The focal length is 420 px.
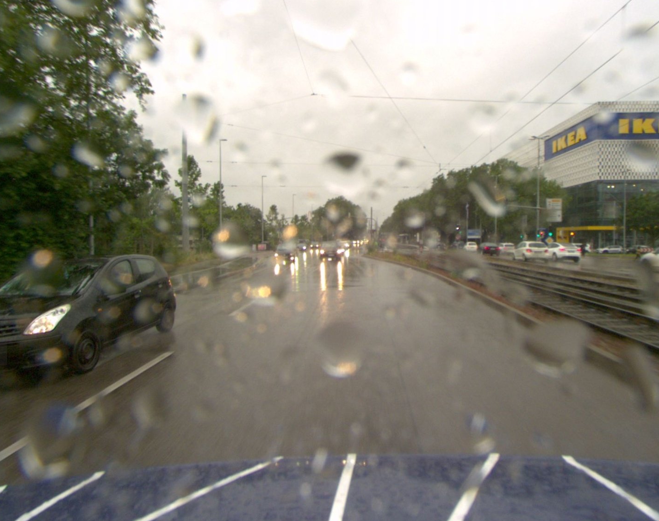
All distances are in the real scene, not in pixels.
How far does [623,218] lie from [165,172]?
78.8m

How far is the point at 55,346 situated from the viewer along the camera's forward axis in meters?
5.16

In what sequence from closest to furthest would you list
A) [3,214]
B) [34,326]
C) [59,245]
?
[34,326]
[3,214]
[59,245]

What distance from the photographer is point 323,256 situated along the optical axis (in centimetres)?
3517

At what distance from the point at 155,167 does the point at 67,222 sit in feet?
25.3

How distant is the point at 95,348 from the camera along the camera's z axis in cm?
564

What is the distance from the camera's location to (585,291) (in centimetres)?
1590

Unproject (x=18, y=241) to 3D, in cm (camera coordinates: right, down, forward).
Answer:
(-924, -60, 1313)

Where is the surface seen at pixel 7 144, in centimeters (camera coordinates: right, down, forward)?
(-870, -316, 1186)

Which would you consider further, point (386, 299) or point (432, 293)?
point (432, 293)

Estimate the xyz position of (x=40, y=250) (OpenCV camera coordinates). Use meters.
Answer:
(-9.16, -0.34, 13.99)

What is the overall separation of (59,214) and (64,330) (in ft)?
34.5

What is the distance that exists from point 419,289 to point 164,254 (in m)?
16.9

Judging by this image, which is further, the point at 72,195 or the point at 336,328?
the point at 72,195

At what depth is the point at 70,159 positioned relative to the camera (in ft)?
48.0

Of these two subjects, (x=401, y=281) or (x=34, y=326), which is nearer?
(x=34, y=326)

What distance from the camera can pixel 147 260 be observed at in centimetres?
2442

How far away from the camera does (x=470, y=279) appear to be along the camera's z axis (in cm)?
2068

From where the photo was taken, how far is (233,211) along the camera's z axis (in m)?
47.9

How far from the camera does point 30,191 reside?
485 inches

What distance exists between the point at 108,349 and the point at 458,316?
6613 millimetres

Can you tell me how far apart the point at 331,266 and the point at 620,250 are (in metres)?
53.2

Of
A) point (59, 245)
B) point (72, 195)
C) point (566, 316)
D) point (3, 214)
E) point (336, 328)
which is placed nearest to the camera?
point (336, 328)
